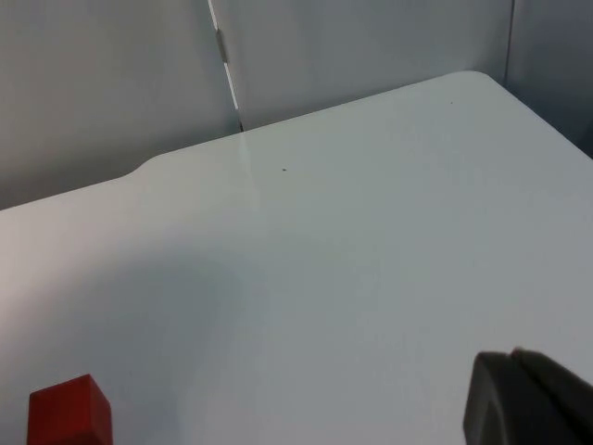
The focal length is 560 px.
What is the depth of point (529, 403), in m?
0.096
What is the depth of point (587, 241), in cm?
53.6
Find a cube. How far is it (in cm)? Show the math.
Location: (70, 414)
Opposite edges: (29, 409), (110, 409)
Span in pixels = 110 - 29 = 81 px
Real span ≈ 6.2 cm
Distance from the camera = focal length × real span / span in pixels = 560 × 6.2 / 81 = 42.9 cm
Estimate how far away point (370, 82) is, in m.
0.807
